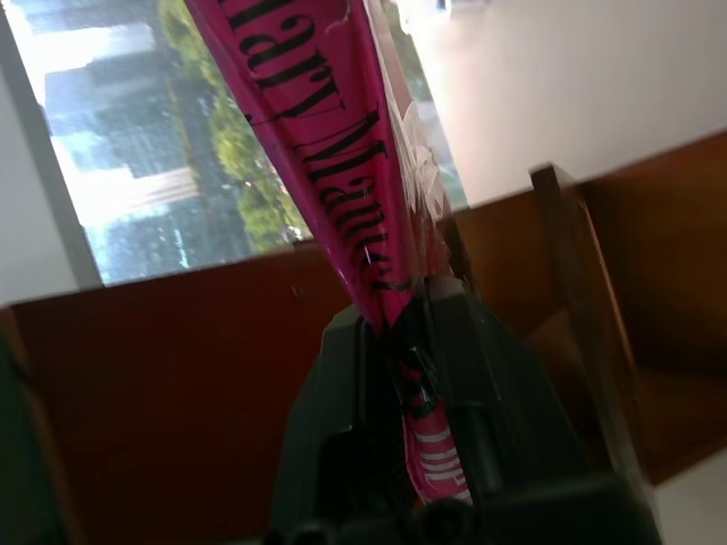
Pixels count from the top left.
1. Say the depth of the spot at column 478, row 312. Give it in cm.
7.5 cm or so.
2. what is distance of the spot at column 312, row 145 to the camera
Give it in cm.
About 6.1 cm from the camera.
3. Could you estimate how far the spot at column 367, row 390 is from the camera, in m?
About 0.070 m from the camera.
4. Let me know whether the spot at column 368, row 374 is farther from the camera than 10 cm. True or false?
False.
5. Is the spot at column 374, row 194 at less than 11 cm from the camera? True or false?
True.
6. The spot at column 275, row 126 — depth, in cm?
That's 6.0 cm.
